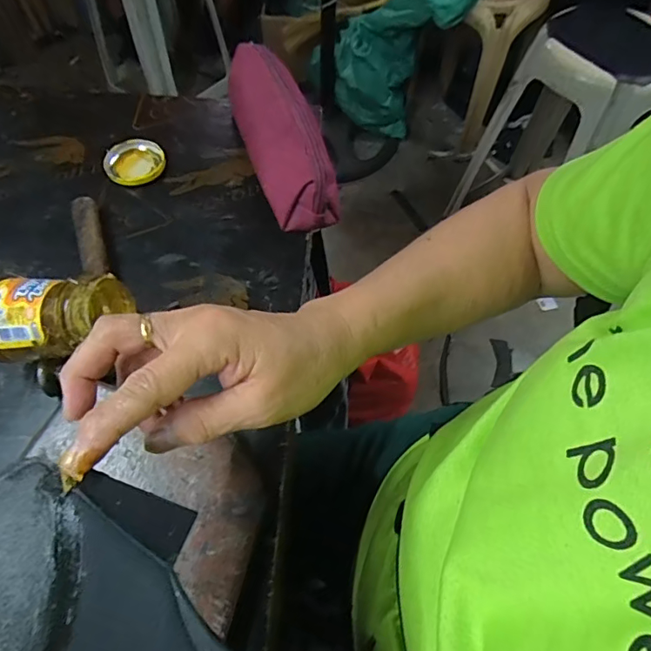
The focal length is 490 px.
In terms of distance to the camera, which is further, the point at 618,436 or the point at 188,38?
the point at 188,38

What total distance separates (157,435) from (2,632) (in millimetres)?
92

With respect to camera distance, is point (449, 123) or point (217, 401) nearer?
point (217, 401)

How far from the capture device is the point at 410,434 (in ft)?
1.612

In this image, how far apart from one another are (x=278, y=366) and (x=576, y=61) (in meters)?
0.953

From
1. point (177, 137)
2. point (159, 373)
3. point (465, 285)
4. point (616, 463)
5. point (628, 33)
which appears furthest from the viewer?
point (628, 33)

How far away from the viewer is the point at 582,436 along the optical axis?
213mm

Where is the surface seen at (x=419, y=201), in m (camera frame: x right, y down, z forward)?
(0.289, -0.383, 1.513)

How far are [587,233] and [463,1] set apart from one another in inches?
45.51

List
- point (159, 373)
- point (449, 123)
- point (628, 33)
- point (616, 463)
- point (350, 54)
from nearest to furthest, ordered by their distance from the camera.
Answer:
point (616, 463) → point (159, 373) → point (628, 33) → point (350, 54) → point (449, 123)

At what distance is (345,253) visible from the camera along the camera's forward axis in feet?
4.696

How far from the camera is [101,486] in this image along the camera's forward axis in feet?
0.692

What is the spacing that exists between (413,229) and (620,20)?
2.266 ft

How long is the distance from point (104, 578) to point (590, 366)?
0.225 meters

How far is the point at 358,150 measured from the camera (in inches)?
65.29

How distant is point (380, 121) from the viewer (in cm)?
152.0

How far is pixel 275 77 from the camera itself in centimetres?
48.3

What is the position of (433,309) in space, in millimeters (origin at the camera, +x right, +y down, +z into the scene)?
(71, -10, 320)

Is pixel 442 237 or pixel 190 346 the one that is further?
pixel 442 237

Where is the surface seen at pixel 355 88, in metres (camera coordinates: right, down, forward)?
(0.087, -0.688, 1.422)

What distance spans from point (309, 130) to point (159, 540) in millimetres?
369

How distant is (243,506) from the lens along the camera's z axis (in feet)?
1.068

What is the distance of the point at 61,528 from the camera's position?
19.9 centimetres
